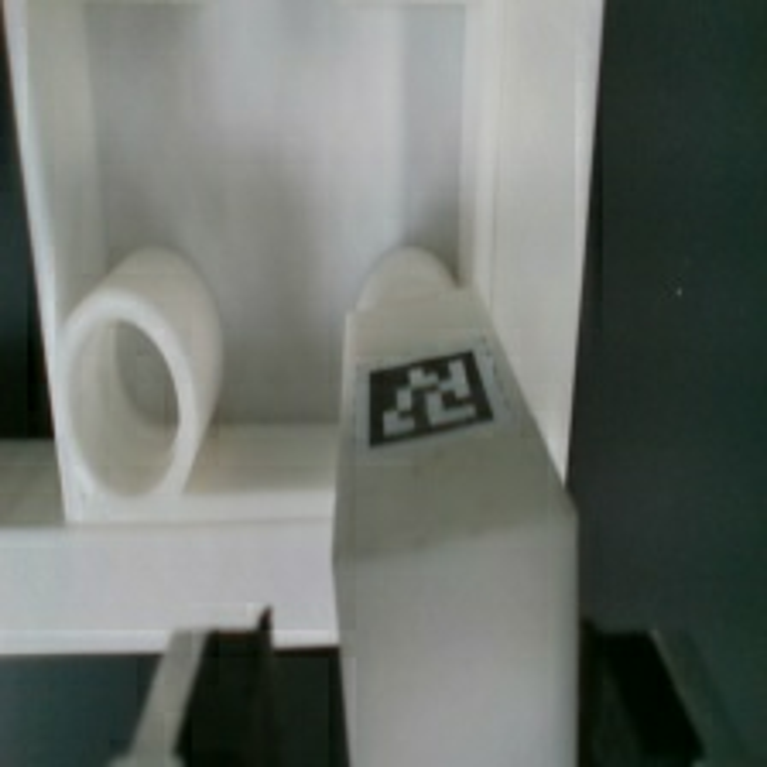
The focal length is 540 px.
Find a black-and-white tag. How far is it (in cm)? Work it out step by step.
Location: (433, 398)
Opposite edges: (358, 412), (495, 382)
Size in the image = √((495 - 358)² + (412 - 382)²) = 140 px
Physical size ≈ 2.4 cm
Depth = focal length × physical size / size in the image = 540 × 2.4 / 140 = 9.3 cm
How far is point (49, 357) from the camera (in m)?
0.12
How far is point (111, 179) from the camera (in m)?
0.14
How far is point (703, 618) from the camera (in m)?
0.18
